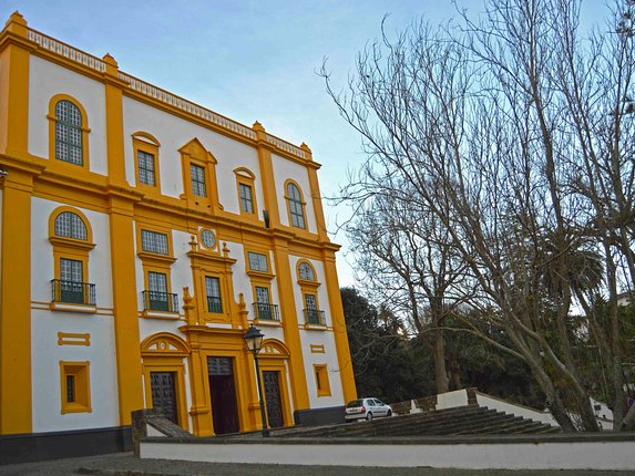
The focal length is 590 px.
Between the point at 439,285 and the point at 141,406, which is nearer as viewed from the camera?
the point at 439,285

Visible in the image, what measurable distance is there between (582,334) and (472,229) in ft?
14.3

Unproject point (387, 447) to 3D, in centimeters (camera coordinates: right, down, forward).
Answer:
(111, 334, 937)

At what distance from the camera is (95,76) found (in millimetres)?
20891

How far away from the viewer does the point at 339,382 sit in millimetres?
26196

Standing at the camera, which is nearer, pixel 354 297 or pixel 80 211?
pixel 80 211

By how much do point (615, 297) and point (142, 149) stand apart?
57.2ft

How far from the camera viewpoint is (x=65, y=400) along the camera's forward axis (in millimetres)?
16603

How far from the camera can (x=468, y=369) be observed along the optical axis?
1396 inches

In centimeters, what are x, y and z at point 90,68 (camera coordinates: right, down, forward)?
(-787, -589, 2064)

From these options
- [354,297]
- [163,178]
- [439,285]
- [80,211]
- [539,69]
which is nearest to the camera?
[539,69]

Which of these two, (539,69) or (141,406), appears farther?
(141,406)

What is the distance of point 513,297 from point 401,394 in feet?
89.5

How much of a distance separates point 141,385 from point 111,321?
2.19 meters

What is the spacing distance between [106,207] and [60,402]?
252 inches

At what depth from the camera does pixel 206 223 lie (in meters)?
22.9

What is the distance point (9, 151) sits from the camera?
17291 mm

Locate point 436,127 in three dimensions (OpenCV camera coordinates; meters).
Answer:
(2.06, -1.91, 10.22)

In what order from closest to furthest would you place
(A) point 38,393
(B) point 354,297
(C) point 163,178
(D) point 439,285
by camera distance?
1. (D) point 439,285
2. (A) point 38,393
3. (C) point 163,178
4. (B) point 354,297

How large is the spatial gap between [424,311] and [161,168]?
1177 centimetres

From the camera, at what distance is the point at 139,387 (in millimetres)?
18152

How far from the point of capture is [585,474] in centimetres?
743

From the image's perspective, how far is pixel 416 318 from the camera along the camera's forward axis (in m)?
14.4
